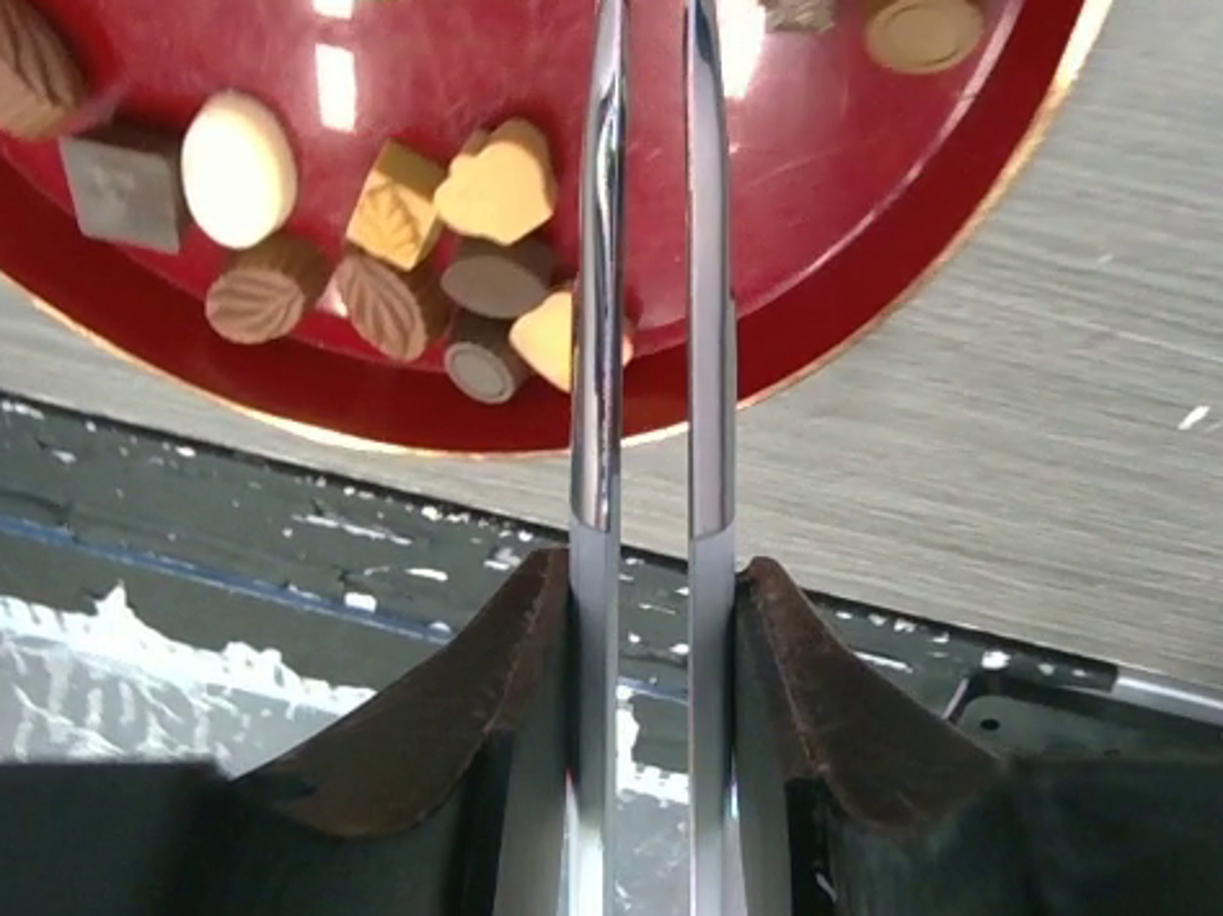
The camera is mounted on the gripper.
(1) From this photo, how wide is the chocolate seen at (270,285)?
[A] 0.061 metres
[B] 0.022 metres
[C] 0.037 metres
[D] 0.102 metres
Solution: [B] 0.022 metres
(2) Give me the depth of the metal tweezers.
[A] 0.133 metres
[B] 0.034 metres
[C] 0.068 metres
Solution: [A] 0.133 metres
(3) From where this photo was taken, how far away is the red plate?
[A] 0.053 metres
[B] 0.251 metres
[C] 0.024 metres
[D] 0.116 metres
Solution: [B] 0.251 metres
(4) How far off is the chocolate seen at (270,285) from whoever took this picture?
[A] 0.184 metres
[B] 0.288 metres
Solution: [B] 0.288 metres
